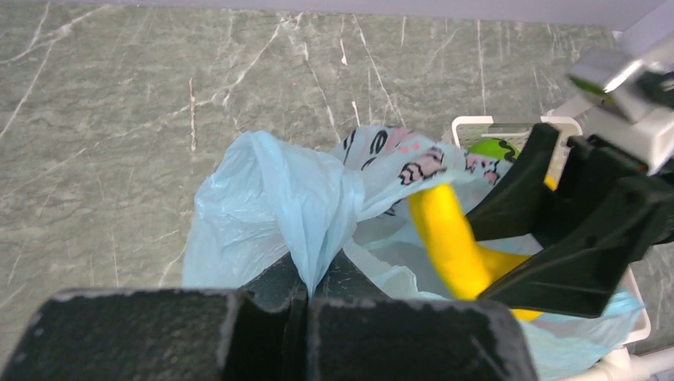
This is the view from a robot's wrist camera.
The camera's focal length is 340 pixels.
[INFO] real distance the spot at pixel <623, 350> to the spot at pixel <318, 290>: 56.6 cm
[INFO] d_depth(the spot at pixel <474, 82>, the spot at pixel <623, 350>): 12.3 cm
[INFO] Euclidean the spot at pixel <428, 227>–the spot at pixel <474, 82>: 43.8 cm
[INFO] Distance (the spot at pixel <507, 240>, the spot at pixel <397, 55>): 36.8 cm
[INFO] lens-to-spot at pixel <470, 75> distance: 57.5 cm
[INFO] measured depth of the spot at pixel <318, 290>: 8.1 cm
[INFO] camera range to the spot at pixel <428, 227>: 23.0 cm
